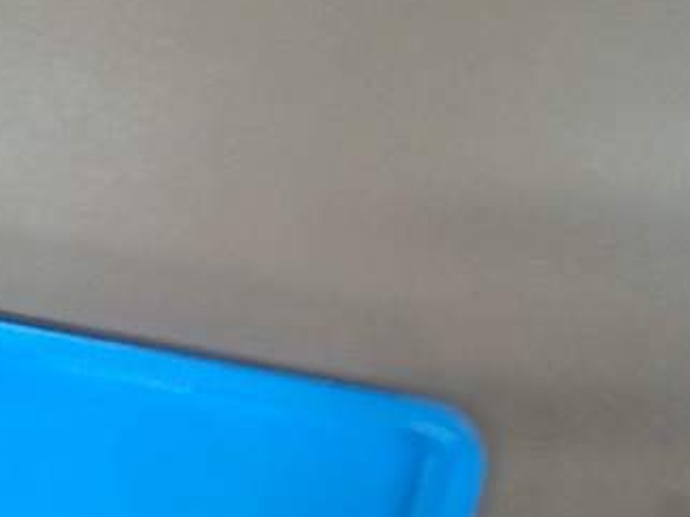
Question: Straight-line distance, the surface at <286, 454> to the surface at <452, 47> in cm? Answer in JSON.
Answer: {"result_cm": 23.2}

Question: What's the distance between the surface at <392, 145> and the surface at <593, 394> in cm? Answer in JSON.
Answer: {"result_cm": 17.6}

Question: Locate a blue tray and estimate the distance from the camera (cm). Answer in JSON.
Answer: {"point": [446, 488], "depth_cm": 43.2}

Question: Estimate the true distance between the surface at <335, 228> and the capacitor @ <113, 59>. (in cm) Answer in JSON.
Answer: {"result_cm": null}

